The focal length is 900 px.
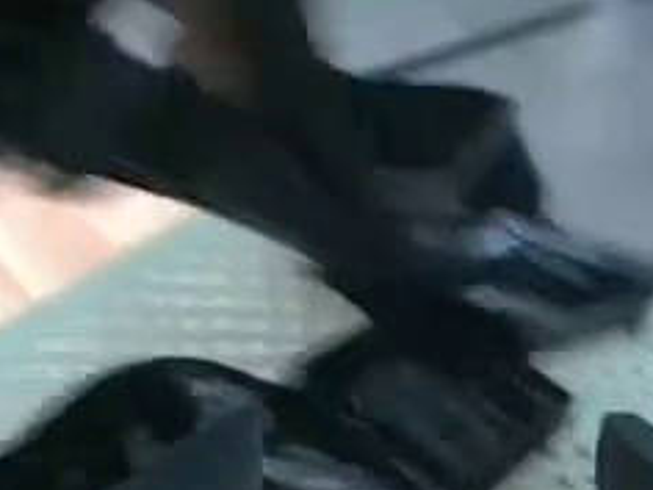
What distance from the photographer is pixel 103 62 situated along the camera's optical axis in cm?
15.7

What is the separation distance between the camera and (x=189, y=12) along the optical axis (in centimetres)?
17.6

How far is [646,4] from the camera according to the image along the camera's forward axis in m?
3.253

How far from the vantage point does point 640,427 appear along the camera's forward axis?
0.098 meters

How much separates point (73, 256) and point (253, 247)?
235mm

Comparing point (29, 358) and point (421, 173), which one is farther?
point (421, 173)

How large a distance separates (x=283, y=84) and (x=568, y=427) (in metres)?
0.168

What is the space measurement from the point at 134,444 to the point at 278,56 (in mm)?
116

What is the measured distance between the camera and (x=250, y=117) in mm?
184

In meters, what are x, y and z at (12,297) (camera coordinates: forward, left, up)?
(0.512, 0.178, -0.030)

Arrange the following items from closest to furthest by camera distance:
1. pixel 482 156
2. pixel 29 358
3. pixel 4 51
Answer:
1. pixel 4 51
2. pixel 29 358
3. pixel 482 156

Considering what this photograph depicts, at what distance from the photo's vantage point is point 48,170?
15.8 cm

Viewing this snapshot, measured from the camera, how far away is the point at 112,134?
163 millimetres

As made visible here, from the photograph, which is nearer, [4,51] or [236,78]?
[4,51]

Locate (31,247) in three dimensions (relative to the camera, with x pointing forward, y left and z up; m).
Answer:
(0.546, 0.177, -0.002)

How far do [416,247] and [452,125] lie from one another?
163 millimetres

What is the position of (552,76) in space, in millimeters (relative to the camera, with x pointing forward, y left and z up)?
(2707, -677, 502)

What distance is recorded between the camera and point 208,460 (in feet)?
0.283

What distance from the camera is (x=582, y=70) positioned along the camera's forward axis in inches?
109.09

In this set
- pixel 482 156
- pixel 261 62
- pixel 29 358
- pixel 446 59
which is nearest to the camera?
pixel 261 62

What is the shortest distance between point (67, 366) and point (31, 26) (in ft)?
0.501

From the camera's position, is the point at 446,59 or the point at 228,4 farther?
the point at 446,59
